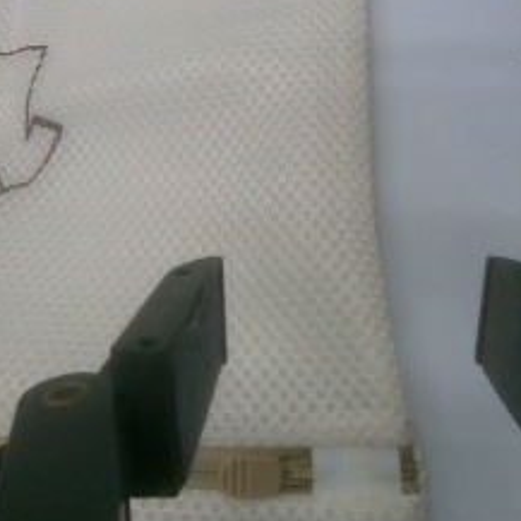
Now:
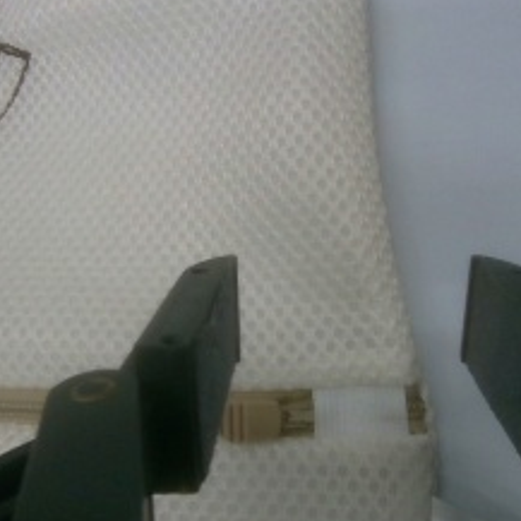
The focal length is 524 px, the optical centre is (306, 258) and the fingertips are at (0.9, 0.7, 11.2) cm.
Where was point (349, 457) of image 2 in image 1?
[346, 515]
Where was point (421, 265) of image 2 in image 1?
[417, 333]
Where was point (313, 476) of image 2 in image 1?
out of view
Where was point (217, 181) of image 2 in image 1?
[229, 249]
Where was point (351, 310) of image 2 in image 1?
[350, 373]
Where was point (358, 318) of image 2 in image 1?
[357, 380]
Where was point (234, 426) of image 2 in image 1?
[236, 481]
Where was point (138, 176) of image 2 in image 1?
[155, 241]
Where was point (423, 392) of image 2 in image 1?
[416, 454]
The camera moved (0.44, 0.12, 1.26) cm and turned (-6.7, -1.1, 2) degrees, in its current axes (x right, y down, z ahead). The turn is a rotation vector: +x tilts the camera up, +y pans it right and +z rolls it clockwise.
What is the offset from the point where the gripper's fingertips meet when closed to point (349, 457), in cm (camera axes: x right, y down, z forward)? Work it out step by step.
In image 1: (346, 515)
Lens distortion: small, but the point shifts too little to triangulate reliably
Depth ≈ 13.3 cm
Right of the camera = (x − centre x) × depth / focal length = (349 − 306) × 13.3 / 524 = 1.1 cm
Down from the camera = (y − centre y) × depth / focal length = (457 − 258) × 13.3 / 524 = 5.1 cm
From the fingertips = (right, down, depth) − fingertips = (1.1, 5.1, 13.3) − (0.9, 0.7, 11.2) = (0.2, 4.4, 2.1) cm
If I closed now, would that point be between the fingertips? no
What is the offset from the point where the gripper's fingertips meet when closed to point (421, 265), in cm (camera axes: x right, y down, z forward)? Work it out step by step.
In image 1: (417, 333)
Lens distortion: small
With the camera's turn undone = (417, 333) rotated by (6.7, 1.1, -2) degrees = (428, 267)
Parallax in x = 428 − 421 = 7 px, too small to triangulate
Depth ≈ 14.1 cm
Right of the camera = (x − centre x) × depth / focal length = (421 − 306) × 14.1 / 524 = 3.1 cm
Down from the camera = (y − centre y) × depth / focal length = (265 − 258) × 14.1 / 524 = 0.2 cm
From the fingertips = (right, down, depth) − fingertips = (3.1, 0.2, 14.1) − (0.9, 0.7, 11.2) = (2.2, -0.5, 2.9) cm
If I closed now, would that point be between the fingertips? no
